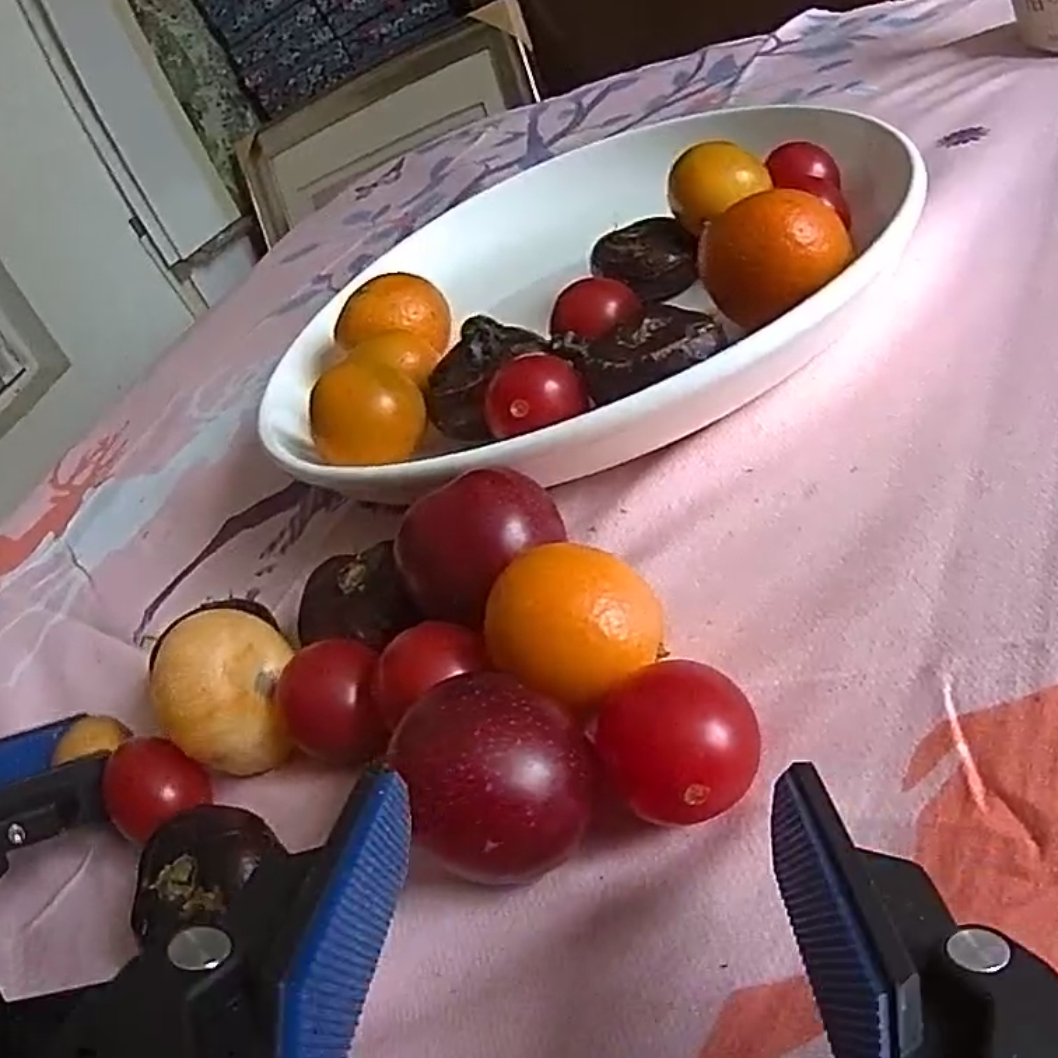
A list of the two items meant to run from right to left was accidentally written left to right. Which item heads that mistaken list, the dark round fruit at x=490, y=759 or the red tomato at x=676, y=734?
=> The dark round fruit
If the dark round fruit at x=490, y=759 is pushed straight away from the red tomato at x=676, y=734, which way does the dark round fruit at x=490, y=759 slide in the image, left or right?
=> Left
